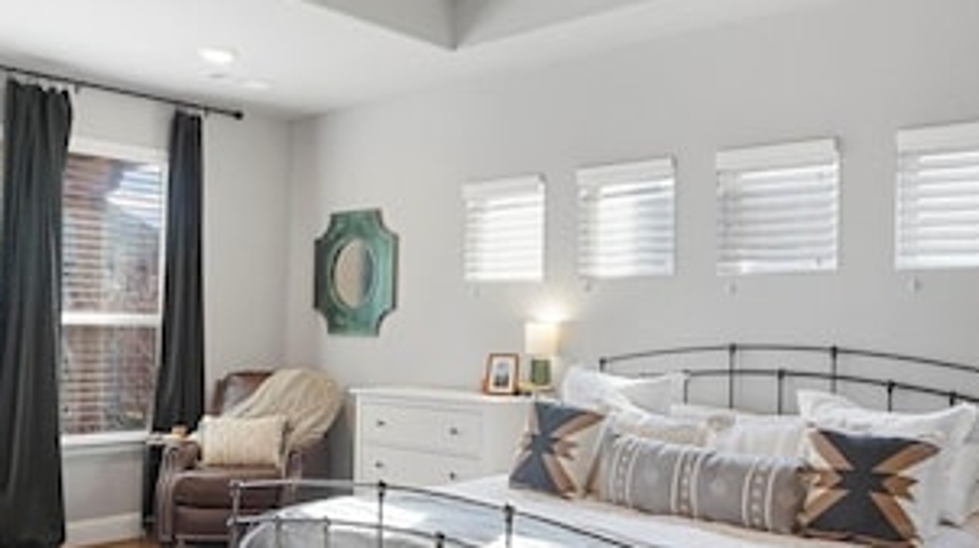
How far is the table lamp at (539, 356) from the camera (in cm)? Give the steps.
Endpoints: (542, 319), (539, 393)
Actual span ≈ 37.4 cm
Apparent span = √((542 - 539)² + (393 - 319)²) = 74 px
Focal length ≈ 950 px
Distance = focal length × actual span / apparent span = 950 × 37.4 / 74 = 480.1 cm
